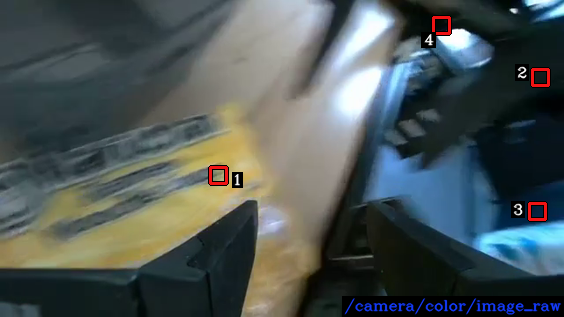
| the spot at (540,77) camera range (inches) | 5.5 |
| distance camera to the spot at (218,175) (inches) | 6.7 |
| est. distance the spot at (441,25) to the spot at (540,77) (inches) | 2.2 |
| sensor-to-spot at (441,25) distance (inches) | 6.4 |
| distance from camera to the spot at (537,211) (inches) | 84.0 |
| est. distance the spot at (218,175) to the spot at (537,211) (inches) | 110.0 |
